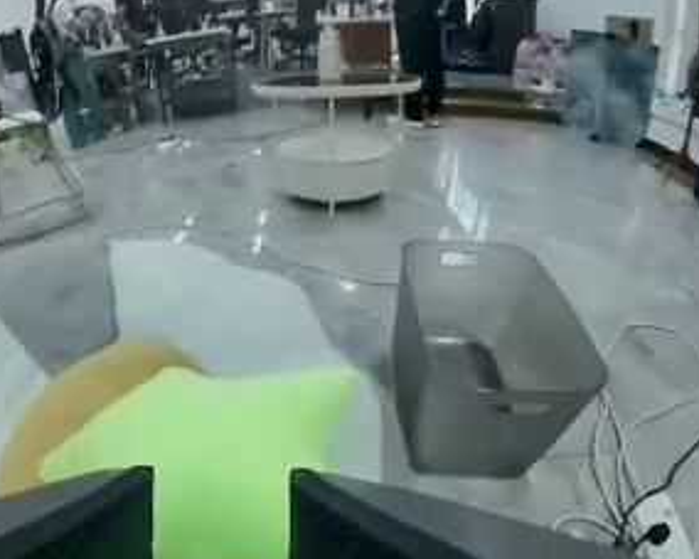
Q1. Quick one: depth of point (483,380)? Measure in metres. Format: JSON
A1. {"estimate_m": 0.765}

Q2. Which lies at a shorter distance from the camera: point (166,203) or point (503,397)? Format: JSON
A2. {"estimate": "point (503,397)"}

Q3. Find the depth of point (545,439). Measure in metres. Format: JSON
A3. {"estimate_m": 0.509}

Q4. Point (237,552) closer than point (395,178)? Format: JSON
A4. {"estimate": true}

